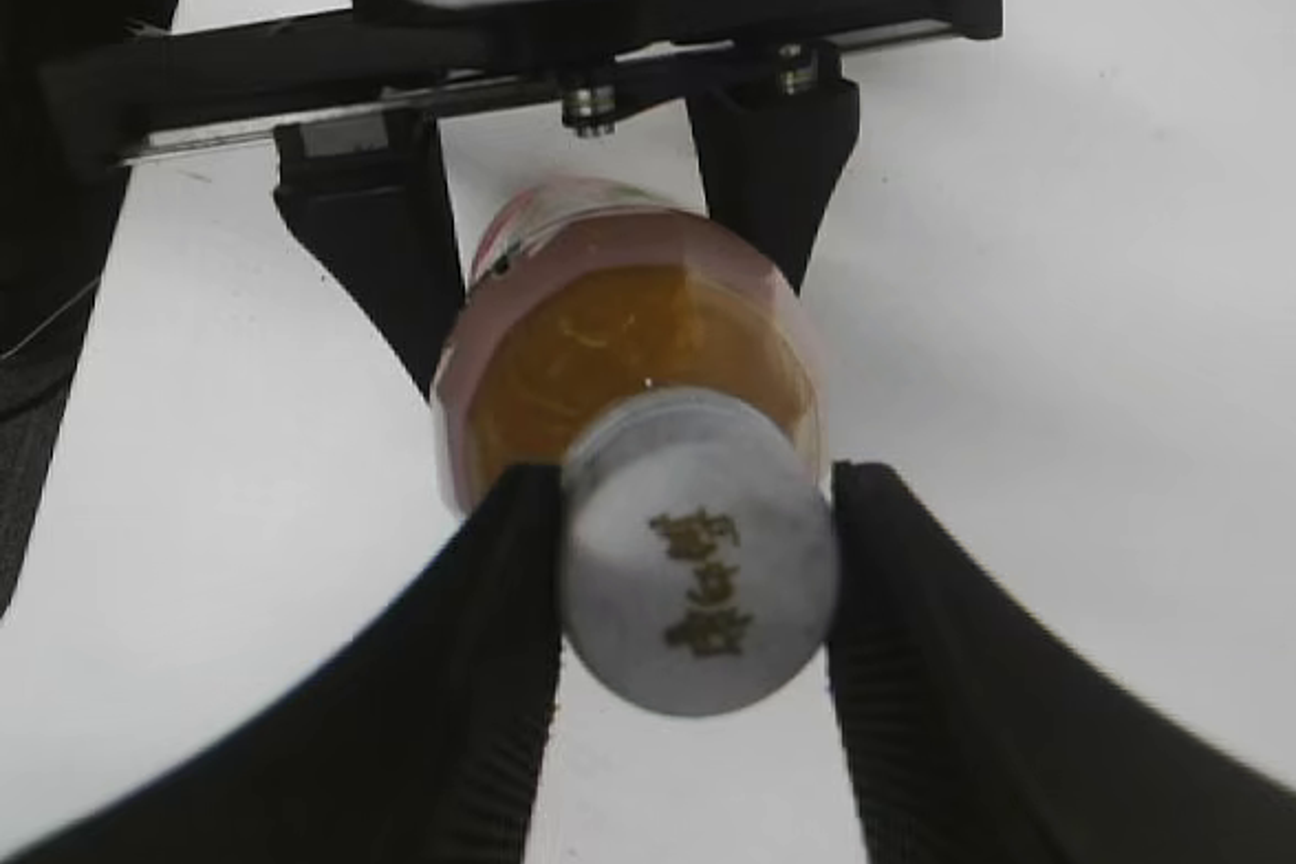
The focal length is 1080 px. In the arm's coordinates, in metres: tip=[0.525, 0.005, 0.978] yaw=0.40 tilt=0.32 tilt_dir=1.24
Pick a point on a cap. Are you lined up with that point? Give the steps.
Cap: pixel (702, 582)
Spot straight below the gripper: (699, 546)
Error right in the image ≈ -0.004 m
Error up in the image ≈ 0.003 m
Image right, in the arm's axes = (cos(yaw), sin(yaw)) = (cos(0.40), sin(0.40)) = (0.921, 0.389)
Image up, in the arm's axes = (-sin(yaw), cos(yaw)) = (-0.389, 0.921)
Move = error right × image right + error up × image up = -0.004 × (0.921, 0.389) + 0.003 × (-0.389, 0.921) = (-0.005, 0.001) m
Goal = tip + move = (0.525, 0.005) + (-0.005, 0.001) = (0.520, 0.006) m
Distance to move = √((-0.005)² + 0.001²) = 0.005 m
Lined up (within 0.02 m)? 0.005 < 0.02, so yes
